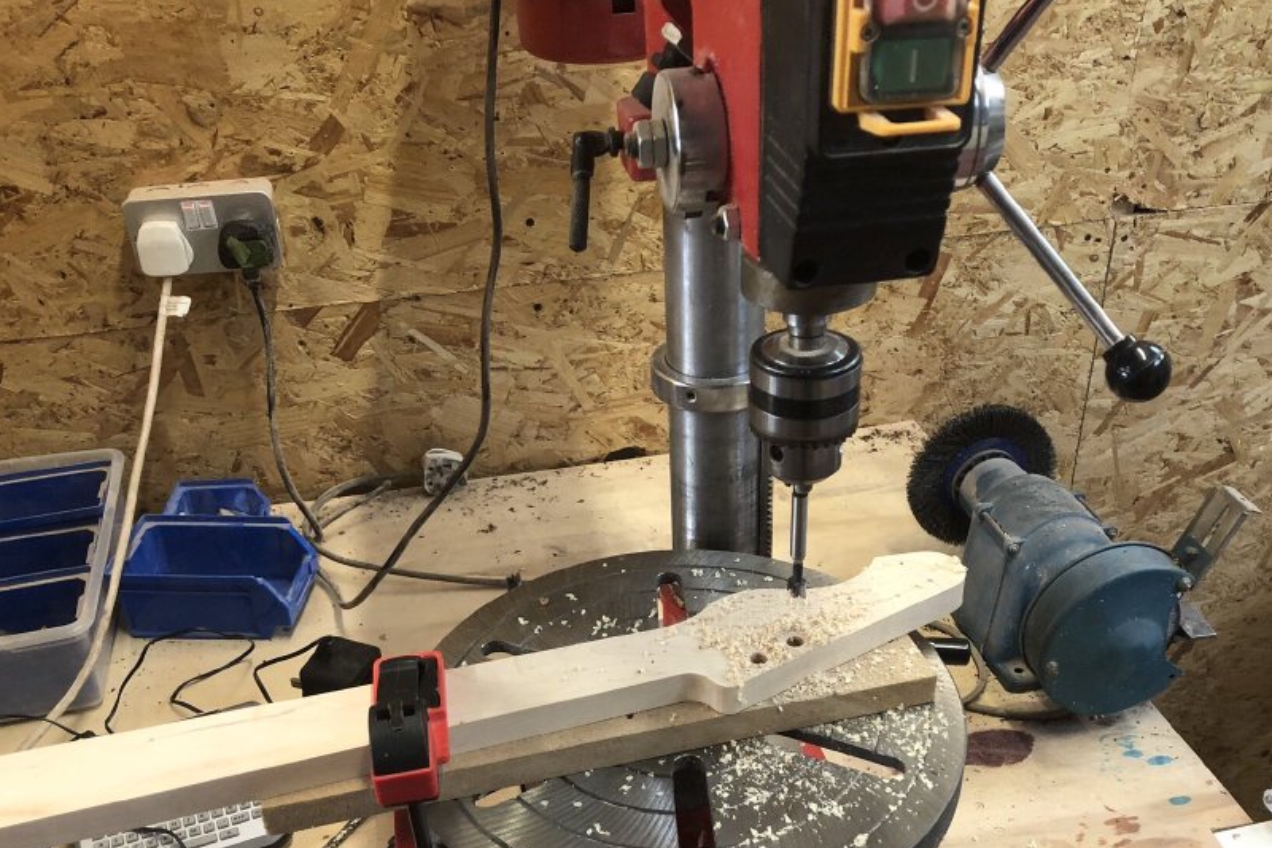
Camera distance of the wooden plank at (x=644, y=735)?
~89.1 centimeters.
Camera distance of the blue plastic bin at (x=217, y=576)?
~117.7 centimeters.
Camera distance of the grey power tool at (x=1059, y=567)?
~105.1 centimeters.
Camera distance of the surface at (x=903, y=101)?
~70.3 centimeters.
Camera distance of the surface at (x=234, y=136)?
~122.8 centimeters.
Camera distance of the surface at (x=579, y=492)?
~138.1 centimeters.
